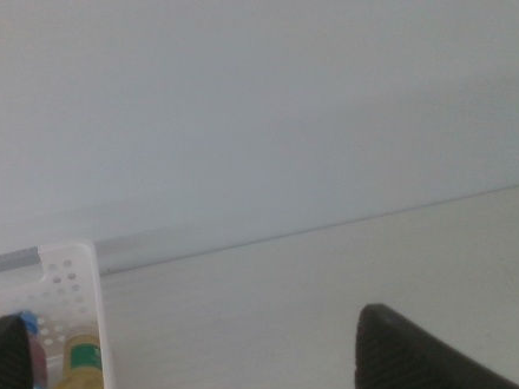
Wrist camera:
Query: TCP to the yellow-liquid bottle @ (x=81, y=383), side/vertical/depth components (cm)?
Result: left: 9.4 cm, then down: 27.0 cm, then forward: 31.5 cm
